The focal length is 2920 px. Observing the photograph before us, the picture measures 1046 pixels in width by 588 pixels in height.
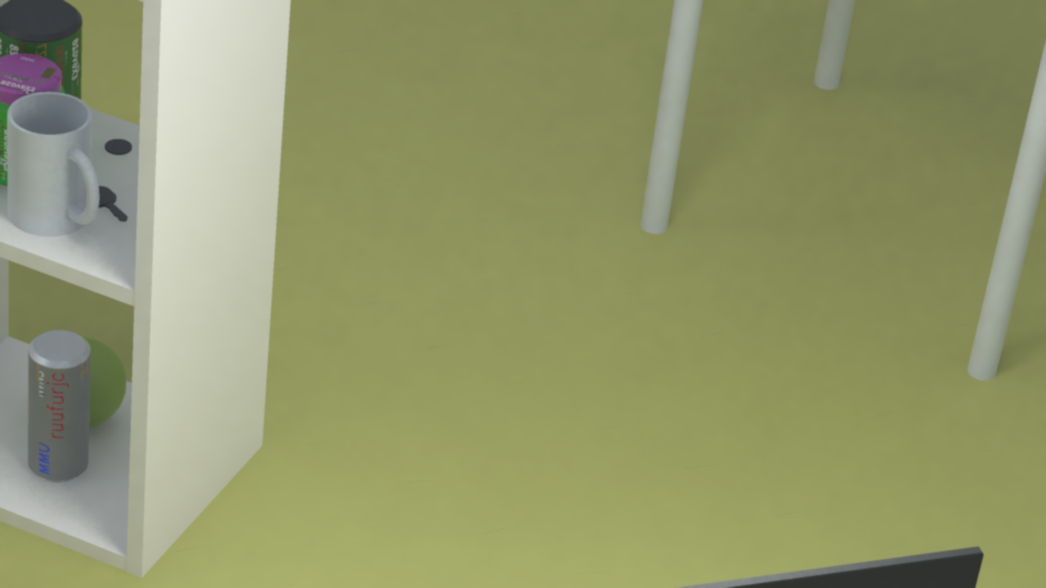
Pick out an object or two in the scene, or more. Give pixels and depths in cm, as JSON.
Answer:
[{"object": "coin", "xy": [118, 146], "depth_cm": 250.7}]

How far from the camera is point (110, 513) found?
2.553 meters

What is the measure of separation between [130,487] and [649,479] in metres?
0.503

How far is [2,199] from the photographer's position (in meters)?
2.429

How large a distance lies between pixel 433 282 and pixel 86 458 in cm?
47.0

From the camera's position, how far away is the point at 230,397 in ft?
8.411

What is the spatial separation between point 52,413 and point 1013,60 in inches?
53.22

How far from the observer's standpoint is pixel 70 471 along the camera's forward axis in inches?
101.26

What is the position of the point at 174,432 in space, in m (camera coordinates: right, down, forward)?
(-0.295, 0.117, 2.474)

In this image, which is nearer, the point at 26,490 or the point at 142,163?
the point at 142,163

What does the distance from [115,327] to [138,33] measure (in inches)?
21.55

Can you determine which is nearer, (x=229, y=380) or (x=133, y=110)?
(x=229, y=380)

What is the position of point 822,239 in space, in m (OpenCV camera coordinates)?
(0.312, -0.057, 3.043)

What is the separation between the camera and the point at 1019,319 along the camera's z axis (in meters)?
2.961

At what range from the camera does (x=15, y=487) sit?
256.8 centimetres

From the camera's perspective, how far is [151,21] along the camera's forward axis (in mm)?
2195

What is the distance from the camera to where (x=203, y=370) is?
2.487m

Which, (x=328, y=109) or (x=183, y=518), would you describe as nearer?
(x=183, y=518)
